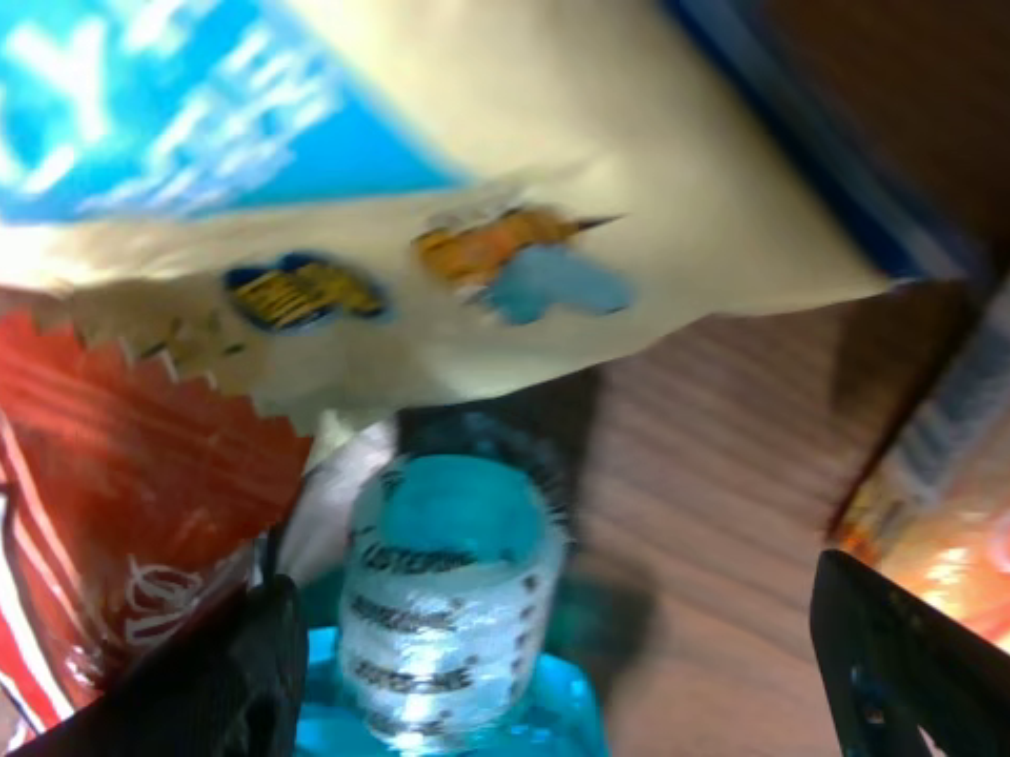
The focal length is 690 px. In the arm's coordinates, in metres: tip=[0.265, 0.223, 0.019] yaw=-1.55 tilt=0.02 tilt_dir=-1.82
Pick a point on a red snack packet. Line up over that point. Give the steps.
Red snack packet: at (85, 482)
Where the gripper would land: (537, 620)
Error right in the image ≈ -0.043 m
Error up in the image ≈ 0.035 m
Image right, in the arm's axes = (cos(yaw), sin(yaw)) = (cos(-1.55), sin(-1.55)) = (0.021, -1.000)
Image up, in the arm's axes = (-sin(yaw), cos(yaw)) = (1.000, 0.021)
Move = error right × image right + error up × image up = -0.043 × (0.021, -1.000) + 0.035 × (1.000, 0.021) = (0.034, 0.044) m
Target = tip + move = (0.265, 0.223) + (0.034, 0.044) = (0.299, 0.267) m
Distance to move = √(0.034² + 0.044²) = 0.056 m
Lined up before moving (within 0.02 m)? 0.056 ≥ 0.02, so no
